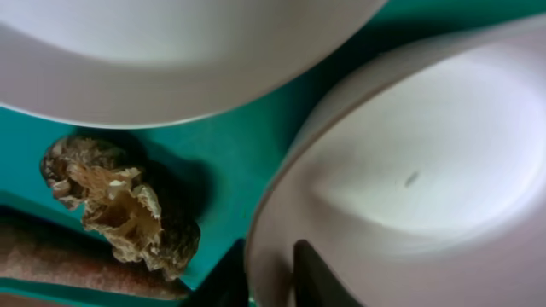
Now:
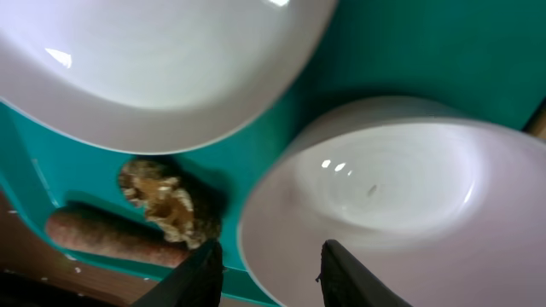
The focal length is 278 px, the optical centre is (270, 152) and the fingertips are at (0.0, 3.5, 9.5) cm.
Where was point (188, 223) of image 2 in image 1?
[152, 236]
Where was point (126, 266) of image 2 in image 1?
[44, 291]
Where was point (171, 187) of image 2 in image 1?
[129, 181]
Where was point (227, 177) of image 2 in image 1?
[211, 172]
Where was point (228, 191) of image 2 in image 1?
[210, 190]
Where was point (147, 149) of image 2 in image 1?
[100, 119]
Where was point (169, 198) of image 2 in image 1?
[124, 197]
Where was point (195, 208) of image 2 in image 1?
[165, 214]
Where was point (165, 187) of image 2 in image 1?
[120, 181]
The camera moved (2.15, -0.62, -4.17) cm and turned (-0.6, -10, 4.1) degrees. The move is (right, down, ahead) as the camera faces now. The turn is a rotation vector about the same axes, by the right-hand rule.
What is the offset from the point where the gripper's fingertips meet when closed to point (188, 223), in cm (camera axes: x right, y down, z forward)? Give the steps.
Match in image 1: (152, 236)
Lens distortion: small
With the camera's turn undone = (152, 236) rotated by (0.6, 10, -4.1) degrees = (212, 235)
Parallax in x = 212 - 188 = 24 px
Pixels from centre = 212 - 270 = -58 px
Depth = (focal length * move right - pixels from centre * move ahead) / parallax = (278 * 2.15 - (-58) * (-4.17)) / 24 = (597.7 - 241.86) / 24 = 355.84 / 24 = 14.8 cm
Right of the camera = (x - centre x) * depth / focal length = (188 - 270) * 14.8 / 278 = -4.4 cm
Down from the camera = (y - centre y) * depth / focal length = (223 - 152) * 14.8 / 278 = 3.8 cm
Offset = (right, down, depth) - fingertips = (-4.4, 3.8, 14.8) - (0.0, 3.5, 9.5) = (-4.4, 0.3, 5.3) cm
Is that point where the fingertips would close? no
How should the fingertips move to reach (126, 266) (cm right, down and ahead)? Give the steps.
Match in image 1: (44, 291)
Lens distortion: small
With the camera's turn undone = (44, 291) rotated by (0.6, 10, -4.1) degrees = (125, 285)
Parallax in y = 285 - 266 = 19 px
Pixels from centre = 285 - 152 = 133 px
Depth = (focal length * move down - pixels from centre * move ahead) / parallax = (278 * (-0.62) - 133 * (-4.17)) / 19 = (-172.36 - (-554.61)) / 19 = 382.25 / 19 = 20.1 cm
Right of the camera ≈ -10.5 cm
Down from the camera ≈ 8.4 cm
Offset = (right, down, depth) - fingertips = (-10.5, 8.4, 20.1) - (0.0, 3.5, 9.5) = (-10.5, 4.9, 10.6) cm
Is that point where the fingertips would close? no
